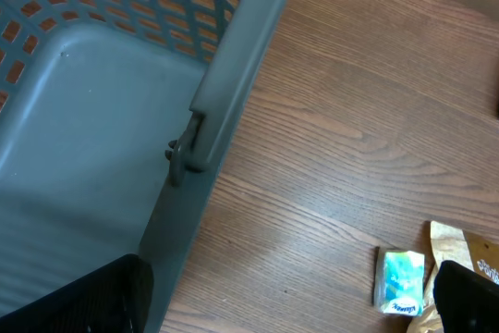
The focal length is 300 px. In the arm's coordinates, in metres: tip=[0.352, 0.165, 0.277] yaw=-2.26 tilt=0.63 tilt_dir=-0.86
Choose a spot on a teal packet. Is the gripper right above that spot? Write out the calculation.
Teal packet: at (401, 265)
Where the gripper would land: (260, 230)
Gap right in the image ≈ 0.167 m
Gap up in the image ≈ -0.039 m
Image right, in the arm's axes = (cos(yaw), sin(yaw)) = (cos(-2.26), sin(-2.26)) = (-0.636, -0.772)
Image up, in the arm's axes = (-sin(yaw), cos(yaw)) = (0.772, -0.636)
Move = gap right × image right + gap up × image up = 0.167 × (-0.636, -0.772) + (-0.039) × (0.772, -0.636) = (-0.136, -0.104) m
Goal = tip + move = (0.352, 0.165) + (-0.136, -0.104) = (0.216, 0.061) m
Length of the move = √((-0.136)² + (-0.104)²) = 0.171 m
Lined up (within 0.02 m)? 0.171 ≥ 0.02, so no
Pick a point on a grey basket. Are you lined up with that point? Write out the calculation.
Grey basket: at (107, 64)
Where the gripper would land: (260, 230)
Gap right in the image ≈ -0.184 m
Gap up in the image ≈ 0.190 m
Image right, in the arm's axes = (cos(yaw), sin(yaw)) = (cos(-2.26), sin(-2.26)) = (-0.636, -0.772)
Image up, in the arm's axes = (-sin(yaw), cos(yaw)) = (0.772, -0.636)
Move = gap right × image right + gap up × image up = -0.184 × (-0.636, -0.772) + 0.190 × (0.772, -0.636) = (0.264, 0.021) m
Goal = tip + move = (0.352, 0.165) + (0.264, 0.021) = (0.616, 0.186) m
Length of the move = √(0.264² + 0.021²) = 0.265 m
Lined up (within 0.02 m)? 0.265 ≥ 0.02, so no
